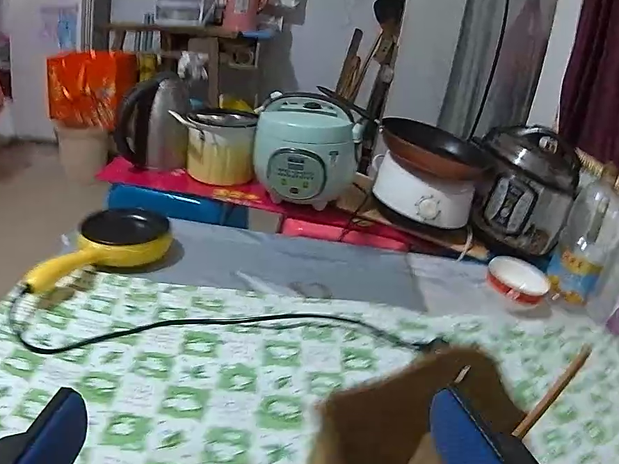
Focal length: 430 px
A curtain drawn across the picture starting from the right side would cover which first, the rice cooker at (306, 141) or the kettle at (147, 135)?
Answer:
the rice cooker
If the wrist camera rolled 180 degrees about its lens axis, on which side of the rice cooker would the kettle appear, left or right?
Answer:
right
